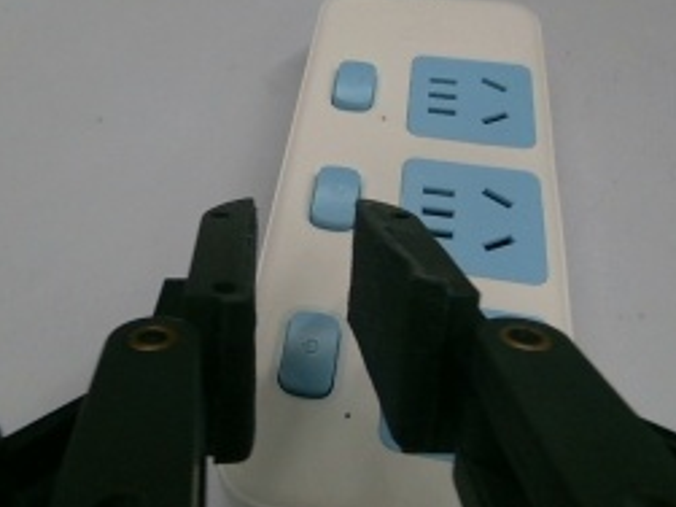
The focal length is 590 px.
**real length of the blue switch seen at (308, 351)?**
0.7 inches

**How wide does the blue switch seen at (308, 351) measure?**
0.4 inches

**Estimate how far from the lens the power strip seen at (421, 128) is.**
6.3 inches

